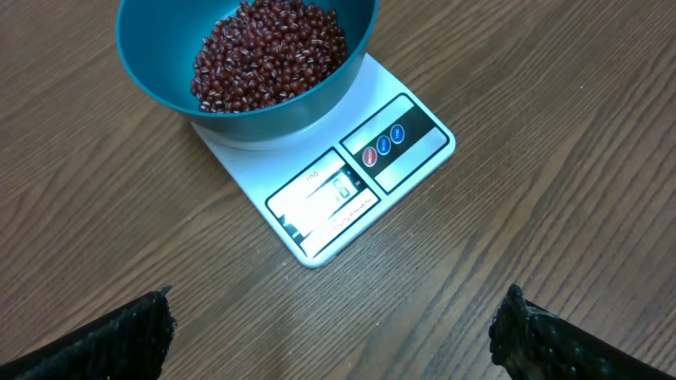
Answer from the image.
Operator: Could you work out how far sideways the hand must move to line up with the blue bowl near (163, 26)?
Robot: Left: 12.9 centimeters
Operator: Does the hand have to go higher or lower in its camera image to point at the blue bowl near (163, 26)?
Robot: Up
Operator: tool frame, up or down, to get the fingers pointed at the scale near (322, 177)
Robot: Down
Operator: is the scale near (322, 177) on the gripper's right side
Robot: No
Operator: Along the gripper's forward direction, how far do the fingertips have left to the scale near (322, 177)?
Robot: 16.5 centimeters
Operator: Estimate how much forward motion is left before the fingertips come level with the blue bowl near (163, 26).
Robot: 20.5 centimeters
